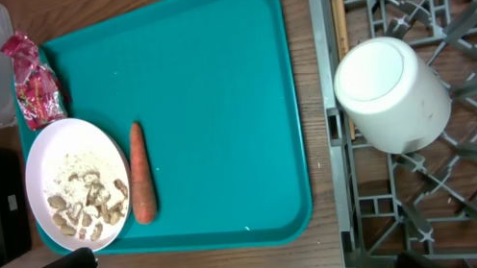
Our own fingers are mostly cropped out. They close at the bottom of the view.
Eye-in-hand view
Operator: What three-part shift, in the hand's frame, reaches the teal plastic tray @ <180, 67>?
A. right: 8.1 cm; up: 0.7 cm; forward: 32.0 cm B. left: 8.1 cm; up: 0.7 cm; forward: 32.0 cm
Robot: B
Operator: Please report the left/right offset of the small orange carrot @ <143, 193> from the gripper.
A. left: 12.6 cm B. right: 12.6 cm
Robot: A
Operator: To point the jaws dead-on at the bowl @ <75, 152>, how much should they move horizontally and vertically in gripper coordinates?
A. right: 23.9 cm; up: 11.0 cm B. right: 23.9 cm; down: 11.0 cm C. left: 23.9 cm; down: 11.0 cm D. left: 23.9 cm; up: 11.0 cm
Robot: C
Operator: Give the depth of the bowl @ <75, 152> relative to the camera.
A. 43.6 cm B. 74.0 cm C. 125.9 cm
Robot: A
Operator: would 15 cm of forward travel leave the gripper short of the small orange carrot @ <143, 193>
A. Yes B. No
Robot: A
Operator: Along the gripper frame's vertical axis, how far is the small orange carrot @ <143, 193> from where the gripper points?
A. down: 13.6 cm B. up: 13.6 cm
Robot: A
